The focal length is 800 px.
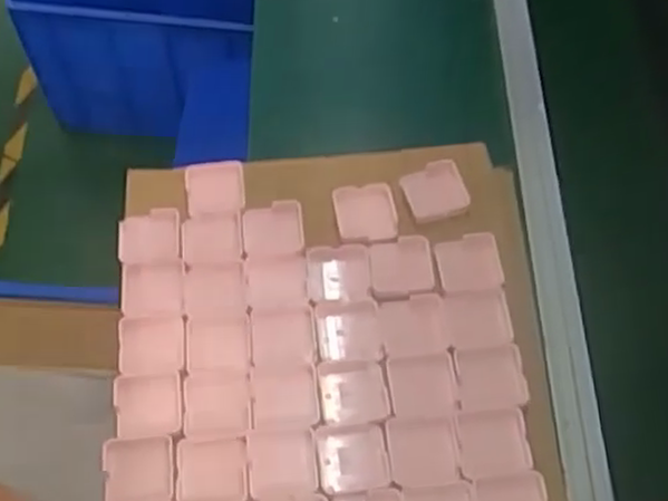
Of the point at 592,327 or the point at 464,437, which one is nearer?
the point at 464,437

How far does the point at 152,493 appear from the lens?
669mm

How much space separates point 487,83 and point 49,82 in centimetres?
91.9

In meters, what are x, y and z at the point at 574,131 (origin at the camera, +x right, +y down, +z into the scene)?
(0.320, -0.158, 1.082)

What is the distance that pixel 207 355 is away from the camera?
28.96 inches

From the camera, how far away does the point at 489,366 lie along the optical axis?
73.2 centimetres

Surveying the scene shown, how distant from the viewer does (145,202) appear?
828mm

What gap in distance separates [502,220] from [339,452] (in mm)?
320

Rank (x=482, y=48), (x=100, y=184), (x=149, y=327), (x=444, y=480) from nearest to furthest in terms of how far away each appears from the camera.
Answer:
(x=444, y=480), (x=149, y=327), (x=482, y=48), (x=100, y=184)

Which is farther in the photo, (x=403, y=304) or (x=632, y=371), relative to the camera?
(x=632, y=371)

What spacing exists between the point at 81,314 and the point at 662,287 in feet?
2.377

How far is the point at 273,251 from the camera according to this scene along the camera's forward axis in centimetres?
79.8

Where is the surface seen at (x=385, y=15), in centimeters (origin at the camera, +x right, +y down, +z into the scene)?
(9.3, -42.8, 148.6)

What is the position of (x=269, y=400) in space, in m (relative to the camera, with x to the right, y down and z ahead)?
(-0.059, 0.137, 0.718)

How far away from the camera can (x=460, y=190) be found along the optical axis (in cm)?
85.1

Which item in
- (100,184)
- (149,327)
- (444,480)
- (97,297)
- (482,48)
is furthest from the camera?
(100,184)

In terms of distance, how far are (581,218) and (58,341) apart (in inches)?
26.98

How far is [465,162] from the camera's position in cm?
87.1

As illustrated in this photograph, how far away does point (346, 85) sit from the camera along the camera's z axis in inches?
61.55

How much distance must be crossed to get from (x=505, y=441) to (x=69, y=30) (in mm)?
1315

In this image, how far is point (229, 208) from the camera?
2.695ft

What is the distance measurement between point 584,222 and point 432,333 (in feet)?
1.249

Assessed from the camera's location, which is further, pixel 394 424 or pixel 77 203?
pixel 77 203
